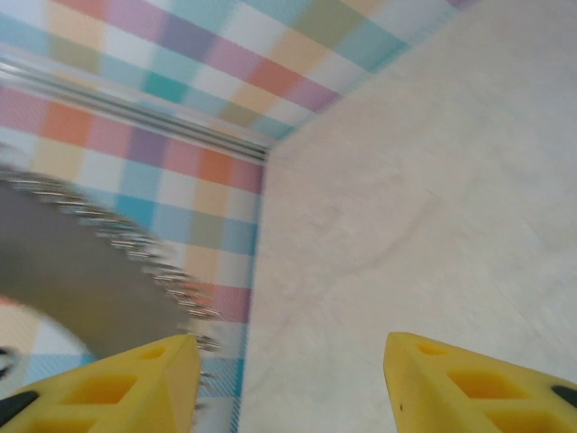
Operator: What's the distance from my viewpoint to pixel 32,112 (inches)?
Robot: Around 29.6 in.
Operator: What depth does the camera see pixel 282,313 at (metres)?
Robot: Around 0.722 m.
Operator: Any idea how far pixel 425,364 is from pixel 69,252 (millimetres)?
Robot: Around 163 mm.
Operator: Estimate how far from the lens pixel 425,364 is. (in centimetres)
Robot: Around 7.1 cm.
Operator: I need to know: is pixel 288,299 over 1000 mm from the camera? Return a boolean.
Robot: False
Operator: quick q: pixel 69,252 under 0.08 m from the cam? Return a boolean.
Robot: False
